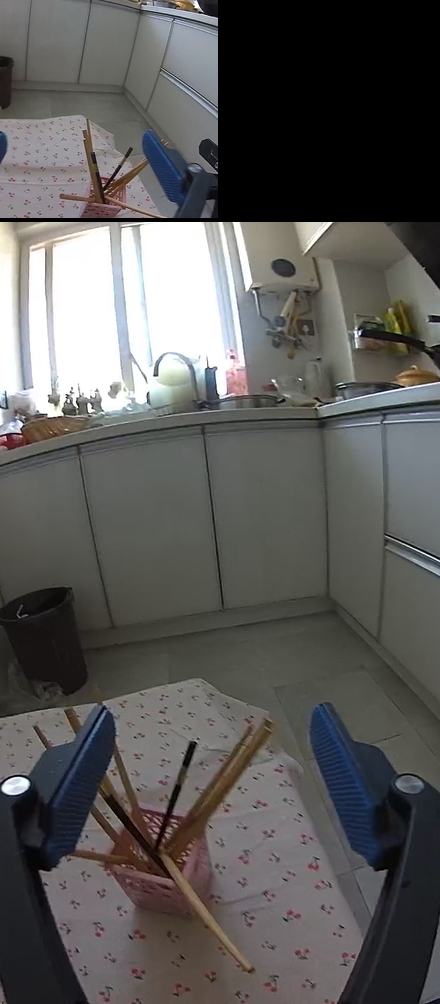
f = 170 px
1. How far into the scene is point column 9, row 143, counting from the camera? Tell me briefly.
44.2 cm, roughly.
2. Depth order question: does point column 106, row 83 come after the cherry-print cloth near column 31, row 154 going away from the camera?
yes
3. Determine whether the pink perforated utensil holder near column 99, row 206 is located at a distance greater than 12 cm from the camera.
yes
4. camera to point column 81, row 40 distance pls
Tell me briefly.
Approximately 111.9 cm.
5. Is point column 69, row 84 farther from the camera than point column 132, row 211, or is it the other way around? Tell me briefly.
Point column 69, row 84 is further.
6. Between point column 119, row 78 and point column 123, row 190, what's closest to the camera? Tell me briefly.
Point column 123, row 190, by the look of it.
